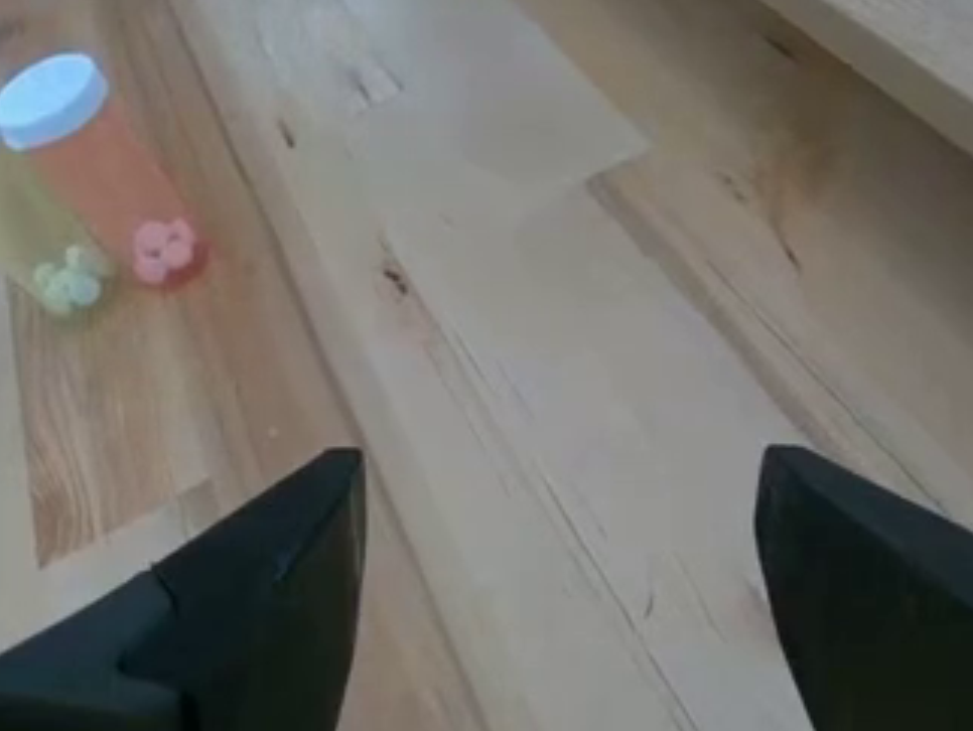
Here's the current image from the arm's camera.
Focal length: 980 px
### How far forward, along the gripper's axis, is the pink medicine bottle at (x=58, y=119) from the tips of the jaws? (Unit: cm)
Something like 12.9 centimetres.

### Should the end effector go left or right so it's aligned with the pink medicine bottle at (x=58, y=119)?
Left, I think.

